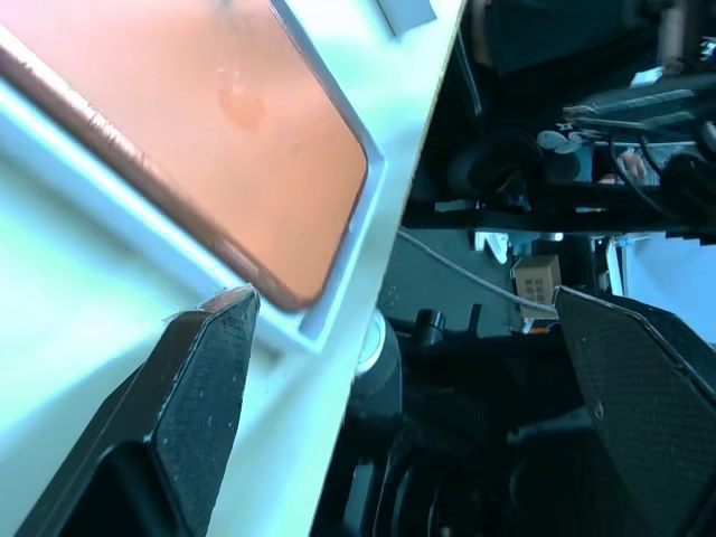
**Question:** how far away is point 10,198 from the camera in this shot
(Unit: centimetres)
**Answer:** 8.8 cm

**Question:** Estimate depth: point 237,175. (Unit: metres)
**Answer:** 0.132 m

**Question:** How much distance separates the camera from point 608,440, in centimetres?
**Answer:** 8.0 cm

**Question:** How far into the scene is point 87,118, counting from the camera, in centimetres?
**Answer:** 9.2 cm

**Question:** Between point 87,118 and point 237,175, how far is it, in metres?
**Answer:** 0.045 m

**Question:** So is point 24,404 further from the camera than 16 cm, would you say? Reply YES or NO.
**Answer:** NO

